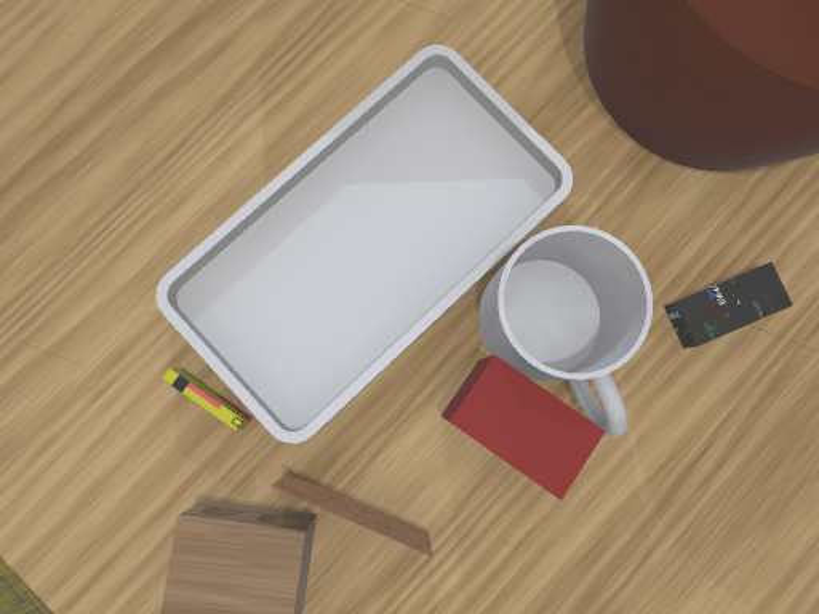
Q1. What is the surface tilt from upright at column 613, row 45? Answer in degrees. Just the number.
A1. 8

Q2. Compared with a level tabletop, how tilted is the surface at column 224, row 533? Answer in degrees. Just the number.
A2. 0

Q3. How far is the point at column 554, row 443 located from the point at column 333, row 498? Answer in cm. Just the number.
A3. 12.9

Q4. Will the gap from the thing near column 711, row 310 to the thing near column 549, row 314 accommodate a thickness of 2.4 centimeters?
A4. yes

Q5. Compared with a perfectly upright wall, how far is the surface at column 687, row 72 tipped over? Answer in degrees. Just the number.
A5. 4

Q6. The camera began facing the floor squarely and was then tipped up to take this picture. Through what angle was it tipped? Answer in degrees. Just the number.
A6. 7

